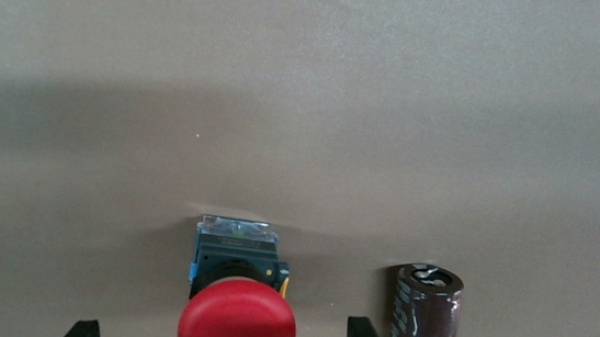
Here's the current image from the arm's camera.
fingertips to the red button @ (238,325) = 3.5 centimeters
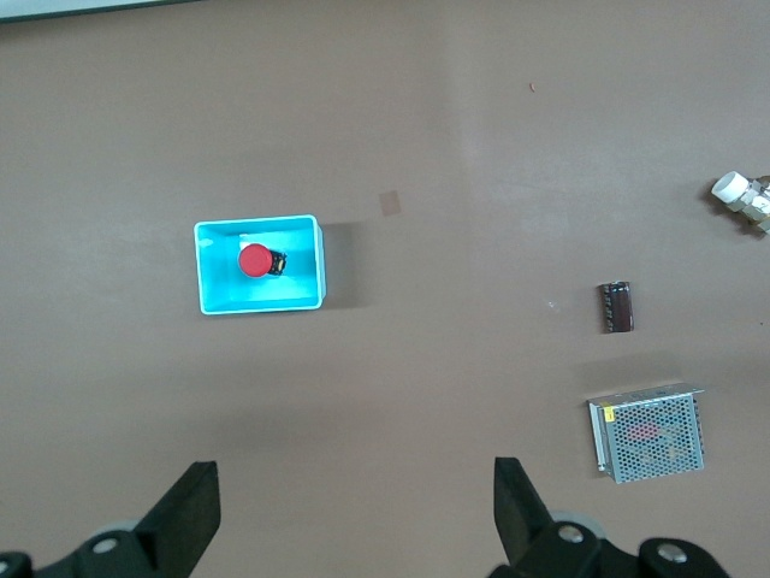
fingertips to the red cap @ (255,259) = 40.6 centimeters
